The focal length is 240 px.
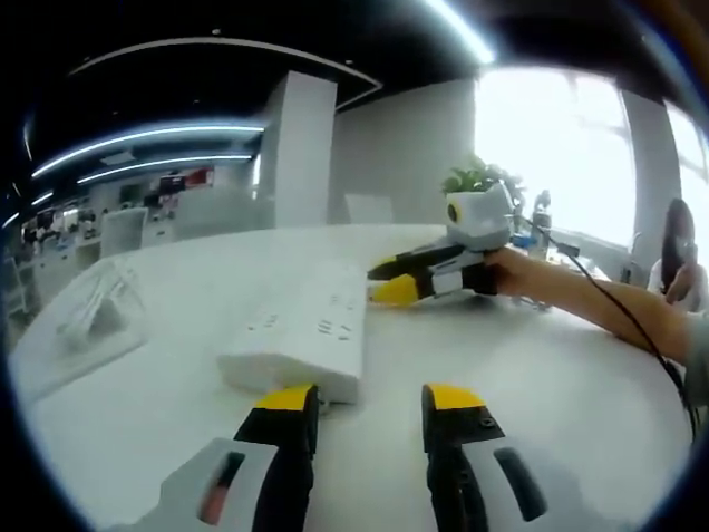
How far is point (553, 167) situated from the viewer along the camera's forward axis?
131.4cm

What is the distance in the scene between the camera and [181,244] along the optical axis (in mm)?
491

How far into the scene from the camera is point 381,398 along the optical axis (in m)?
0.120

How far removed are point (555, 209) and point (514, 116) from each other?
2.969ft

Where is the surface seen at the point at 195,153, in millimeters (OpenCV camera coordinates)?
(-2782, -1990, 3107)

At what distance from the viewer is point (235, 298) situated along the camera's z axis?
23.3 centimetres

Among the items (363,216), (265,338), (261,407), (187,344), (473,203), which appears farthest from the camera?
(363,216)

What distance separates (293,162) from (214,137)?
2077 mm

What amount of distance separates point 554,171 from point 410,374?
2174 mm

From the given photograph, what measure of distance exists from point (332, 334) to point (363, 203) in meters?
1.356

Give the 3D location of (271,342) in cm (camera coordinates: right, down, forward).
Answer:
(-4.2, 3.8, 11.0)

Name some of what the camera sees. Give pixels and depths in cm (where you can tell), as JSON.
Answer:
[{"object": "bundled cable", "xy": [93, 310]}, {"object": "potted plant", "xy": [483, 176], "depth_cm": 72.8}, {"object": "white power strip", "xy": [304, 332], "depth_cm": 12.3}, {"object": "white desk", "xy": [533, 377], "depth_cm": 12.4}]

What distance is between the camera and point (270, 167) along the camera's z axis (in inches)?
94.10

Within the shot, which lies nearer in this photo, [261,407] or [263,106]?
[261,407]

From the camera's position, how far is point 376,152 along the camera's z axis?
2.596 metres

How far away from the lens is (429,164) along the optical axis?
2154 millimetres

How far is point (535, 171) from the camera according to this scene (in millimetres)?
1449

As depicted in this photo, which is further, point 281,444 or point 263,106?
point 263,106
